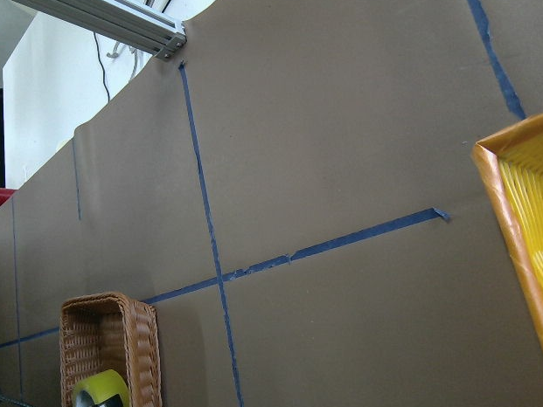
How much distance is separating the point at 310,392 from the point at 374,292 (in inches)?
5.60

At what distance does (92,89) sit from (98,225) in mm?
472

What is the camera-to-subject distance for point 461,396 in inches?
13.72

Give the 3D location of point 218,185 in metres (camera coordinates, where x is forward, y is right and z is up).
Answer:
(0.575, -0.076, 0.026)

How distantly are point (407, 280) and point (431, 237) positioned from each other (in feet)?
0.156

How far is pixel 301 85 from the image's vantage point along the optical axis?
0.487 m

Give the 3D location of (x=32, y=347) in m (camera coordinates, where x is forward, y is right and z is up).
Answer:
(0.987, -0.583, -0.351)

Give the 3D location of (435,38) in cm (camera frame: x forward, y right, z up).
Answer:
(38.3, 15.6, 15.7)

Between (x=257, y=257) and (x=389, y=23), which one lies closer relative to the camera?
(x=389, y=23)

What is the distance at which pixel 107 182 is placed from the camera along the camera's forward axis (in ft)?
2.589

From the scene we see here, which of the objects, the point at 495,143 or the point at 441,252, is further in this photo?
the point at 441,252

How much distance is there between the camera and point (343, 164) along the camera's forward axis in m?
0.442

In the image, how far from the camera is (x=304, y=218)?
18.58 inches

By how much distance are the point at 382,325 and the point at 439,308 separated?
60 millimetres

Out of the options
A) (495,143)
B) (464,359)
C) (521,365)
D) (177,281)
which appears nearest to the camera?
(495,143)

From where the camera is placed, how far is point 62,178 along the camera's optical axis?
93.2 centimetres

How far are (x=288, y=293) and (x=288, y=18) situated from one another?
13.41 inches

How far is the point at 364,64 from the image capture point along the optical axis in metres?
0.432

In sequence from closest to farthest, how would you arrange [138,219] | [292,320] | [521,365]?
[521,365], [292,320], [138,219]

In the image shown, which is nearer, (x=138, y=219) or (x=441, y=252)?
(x=441, y=252)

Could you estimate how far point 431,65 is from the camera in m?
0.384

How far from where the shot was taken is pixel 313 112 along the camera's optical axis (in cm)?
47.2

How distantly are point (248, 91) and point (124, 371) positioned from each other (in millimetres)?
515
